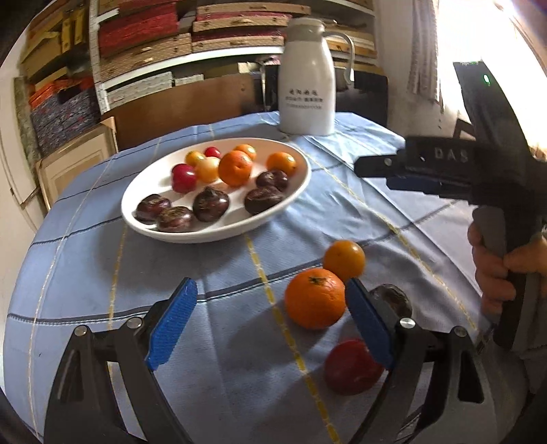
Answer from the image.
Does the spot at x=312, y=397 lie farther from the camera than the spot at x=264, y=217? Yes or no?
no
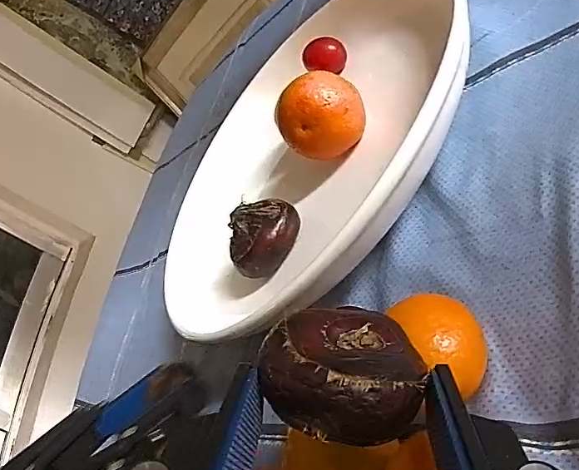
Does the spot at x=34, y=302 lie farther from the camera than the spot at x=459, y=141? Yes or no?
yes
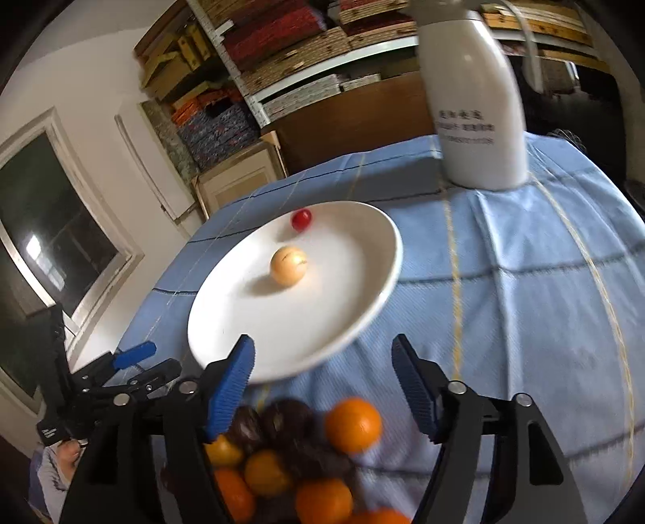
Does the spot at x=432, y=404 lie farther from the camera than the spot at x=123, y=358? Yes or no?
no
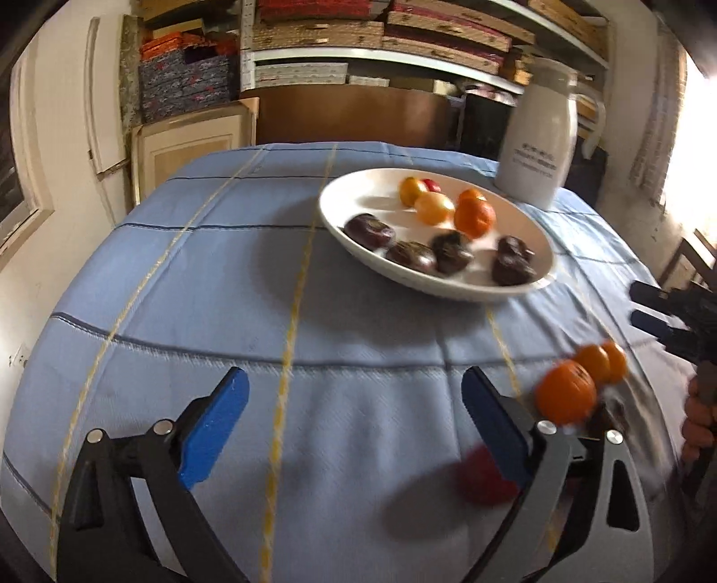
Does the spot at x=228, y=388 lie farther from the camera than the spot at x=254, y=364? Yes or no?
no
